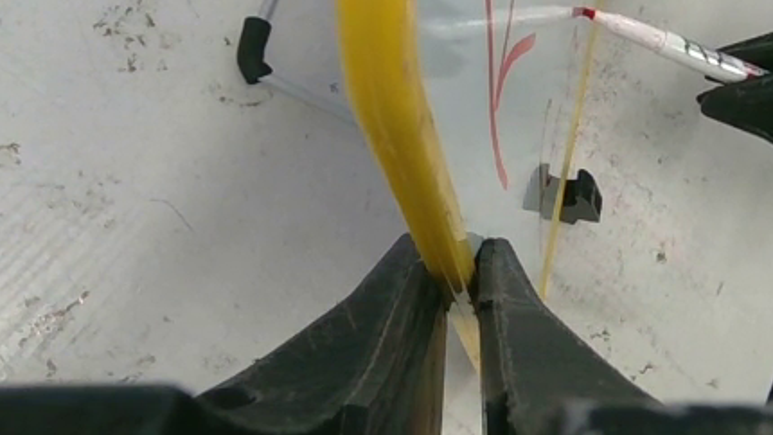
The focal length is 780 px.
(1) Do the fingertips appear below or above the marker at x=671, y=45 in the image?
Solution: Below.
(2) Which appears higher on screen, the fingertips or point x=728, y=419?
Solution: The fingertips.
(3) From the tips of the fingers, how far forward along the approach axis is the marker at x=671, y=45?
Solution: 147 millimetres.
